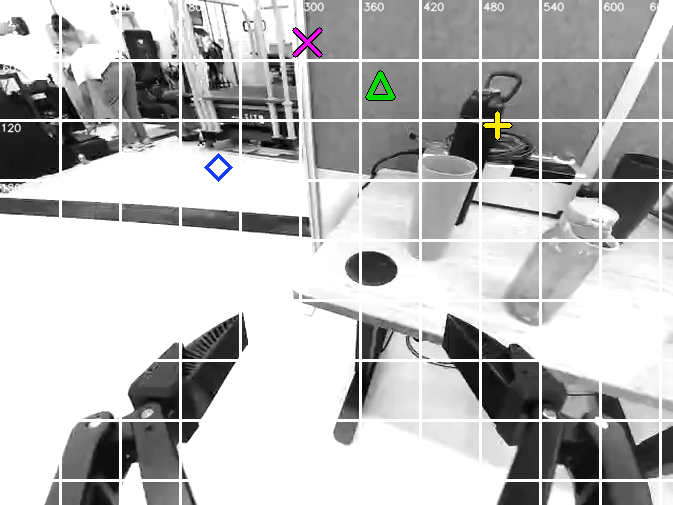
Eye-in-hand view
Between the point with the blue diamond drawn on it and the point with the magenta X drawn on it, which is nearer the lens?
the point with the magenta X drawn on it
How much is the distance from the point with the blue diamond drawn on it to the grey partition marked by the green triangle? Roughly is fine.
roughly 255 cm
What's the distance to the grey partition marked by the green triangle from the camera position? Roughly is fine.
roughly 74 cm
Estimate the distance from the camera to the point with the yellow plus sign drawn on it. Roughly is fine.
roughly 44 cm
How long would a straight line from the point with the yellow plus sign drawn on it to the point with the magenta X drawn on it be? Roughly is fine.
roughly 64 cm
